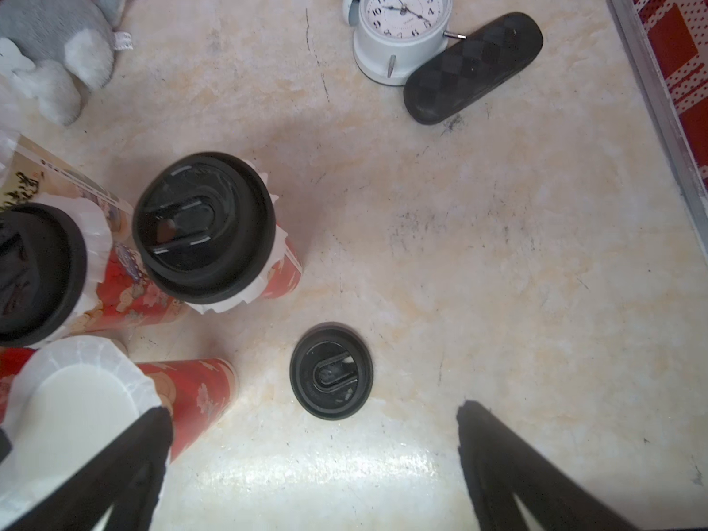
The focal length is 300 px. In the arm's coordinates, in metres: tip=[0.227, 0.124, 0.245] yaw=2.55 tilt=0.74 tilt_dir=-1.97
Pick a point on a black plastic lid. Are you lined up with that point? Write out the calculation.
Black plastic lid: at (330, 362)
Where the gripper would land if lowered straight down: (349, 372)
Gap right in the picture ≈ -0.020 m
Gap up in the picture ≈ 0.010 m
Picture right, in the arm's axes = (cos(yaw), sin(yaw)) = (cos(2.55), sin(2.55)) = (-0.830, 0.558)
Picture up, in the arm's axes = (-sin(yaw), cos(yaw)) = (-0.558, -0.830)
Move = gap right * picture right + gap up * picture up = -0.020 * (-0.830, 0.558) + 0.010 * (-0.558, -0.830) = (0.011, -0.019) m
New position = tip + move = (0.227, 0.124) + (0.011, -0.019) = (0.238, 0.105) m
Length of the move = sqrt(0.011^2 + (-0.019)^2) = 0.022 m
Lined up (within 0.02 m)? 0.022 >= 0.02, so no
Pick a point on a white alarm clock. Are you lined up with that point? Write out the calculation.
White alarm clock: at (398, 36)
Where the gripper would land if lowered straight down: (349, 372)
Gap right in the picture ≈ 0.066 m
Gap up in the picture ≈ 0.342 m
Picture right, in the arm's axes = (cos(yaw), sin(yaw)) = (cos(2.55), sin(2.55)) = (-0.830, 0.558)
Picture up, in the arm's axes = (-sin(yaw), cos(yaw)) = (-0.558, -0.830)
Move = gap right * picture right + gap up * picture up = 0.066 * (-0.830, 0.558) + 0.342 * (-0.558, -0.830) = (-0.246, -0.247) m
New position = tip + move = (0.227, 0.124) + (-0.246, -0.247) = (-0.019, -0.123) m
Length of the move = sqrt((-0.246)^2 + (-0.247)^2) = 0.349 m
Lined up (within 0.02 m)? 0.349 >= 0.02, so no
